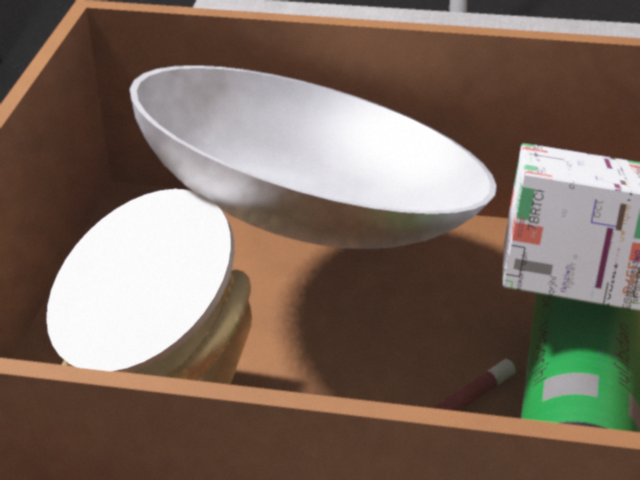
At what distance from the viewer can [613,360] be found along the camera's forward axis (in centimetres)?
61.8

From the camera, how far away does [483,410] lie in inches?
26.24

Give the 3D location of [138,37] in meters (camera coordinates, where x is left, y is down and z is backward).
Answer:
(0.101, -0.113, -0.768)

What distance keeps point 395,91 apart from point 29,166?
0.201 metres

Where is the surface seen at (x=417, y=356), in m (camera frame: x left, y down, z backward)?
(-0.049, 0.059, -0.699)

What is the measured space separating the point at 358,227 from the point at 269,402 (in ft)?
0.363

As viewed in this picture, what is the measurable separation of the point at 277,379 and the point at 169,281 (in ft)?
0.391

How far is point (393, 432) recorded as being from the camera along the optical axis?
0.501 meters

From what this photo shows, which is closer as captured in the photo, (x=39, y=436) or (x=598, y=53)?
(x=39, y=436)

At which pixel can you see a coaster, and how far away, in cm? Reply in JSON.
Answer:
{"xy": [141, 282], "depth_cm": 59.8}

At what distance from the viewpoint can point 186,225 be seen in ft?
1.986

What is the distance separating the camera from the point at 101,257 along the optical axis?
620mm

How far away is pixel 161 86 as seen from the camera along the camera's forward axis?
26.84 inches

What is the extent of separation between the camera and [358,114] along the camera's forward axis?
736mm

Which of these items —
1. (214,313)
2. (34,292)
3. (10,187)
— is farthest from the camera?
(34,292)

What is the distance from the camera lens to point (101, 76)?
788 millimetres

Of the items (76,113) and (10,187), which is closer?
(10,187)

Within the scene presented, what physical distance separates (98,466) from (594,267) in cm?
22.9
